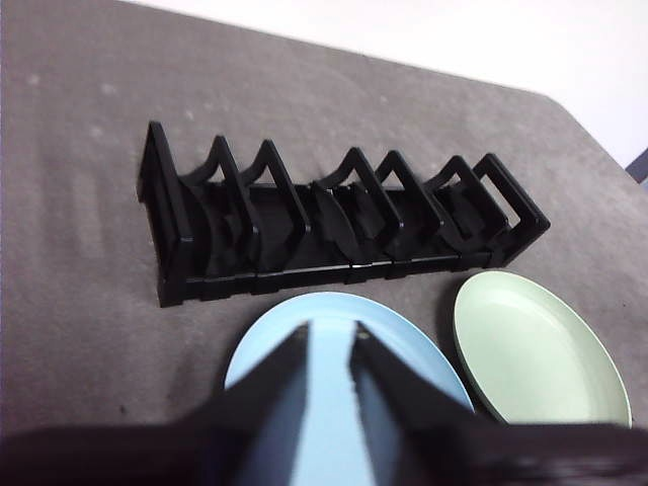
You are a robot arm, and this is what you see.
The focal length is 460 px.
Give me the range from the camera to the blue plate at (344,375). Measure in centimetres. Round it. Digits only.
37
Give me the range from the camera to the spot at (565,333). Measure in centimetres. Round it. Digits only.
52
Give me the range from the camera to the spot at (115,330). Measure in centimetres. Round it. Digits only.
32
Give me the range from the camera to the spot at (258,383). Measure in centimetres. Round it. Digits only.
9
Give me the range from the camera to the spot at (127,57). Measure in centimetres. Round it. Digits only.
52
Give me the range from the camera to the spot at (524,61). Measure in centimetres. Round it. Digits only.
96
